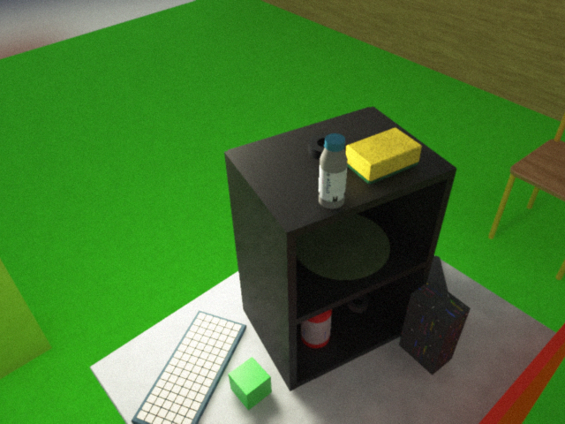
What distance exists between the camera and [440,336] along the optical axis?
1012 millimetres

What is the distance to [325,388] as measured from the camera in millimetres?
1079

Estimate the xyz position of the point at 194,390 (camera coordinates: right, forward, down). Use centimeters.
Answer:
(-18.9, 106.4, 38.5)

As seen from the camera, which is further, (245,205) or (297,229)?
(245,205)

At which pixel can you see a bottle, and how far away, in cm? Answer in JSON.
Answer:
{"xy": [333, 172], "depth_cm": 75.1}

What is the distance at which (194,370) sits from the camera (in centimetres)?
109.8

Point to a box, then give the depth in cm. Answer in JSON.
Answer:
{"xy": [433, 326], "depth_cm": 101.9}

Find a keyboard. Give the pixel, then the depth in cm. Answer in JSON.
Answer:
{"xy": [192, 372], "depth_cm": 109.8}

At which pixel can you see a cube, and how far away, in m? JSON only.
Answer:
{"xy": [250, 382], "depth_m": 1.022}

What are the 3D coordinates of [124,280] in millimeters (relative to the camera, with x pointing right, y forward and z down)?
(-812, 2536, 352)

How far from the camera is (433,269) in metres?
1.318

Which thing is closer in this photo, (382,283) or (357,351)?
(382,283)

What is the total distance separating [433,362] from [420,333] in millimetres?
71

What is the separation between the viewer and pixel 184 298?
2443mm

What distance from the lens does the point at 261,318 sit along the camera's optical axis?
108.9 centimetres

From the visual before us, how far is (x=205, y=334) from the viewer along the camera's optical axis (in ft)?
3.833

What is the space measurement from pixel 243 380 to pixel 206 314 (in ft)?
0.783

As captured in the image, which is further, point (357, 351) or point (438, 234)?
point (357, 351)

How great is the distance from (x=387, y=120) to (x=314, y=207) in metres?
0.304

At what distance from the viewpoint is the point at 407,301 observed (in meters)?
1.141

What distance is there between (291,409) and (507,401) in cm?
42.1
